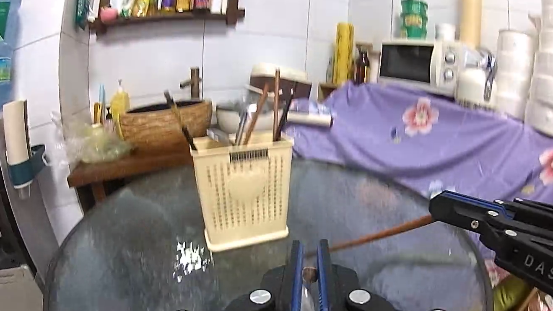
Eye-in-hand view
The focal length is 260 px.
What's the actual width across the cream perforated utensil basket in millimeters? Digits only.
131
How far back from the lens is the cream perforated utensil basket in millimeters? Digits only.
344
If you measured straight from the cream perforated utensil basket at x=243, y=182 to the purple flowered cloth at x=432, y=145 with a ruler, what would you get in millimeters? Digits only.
759
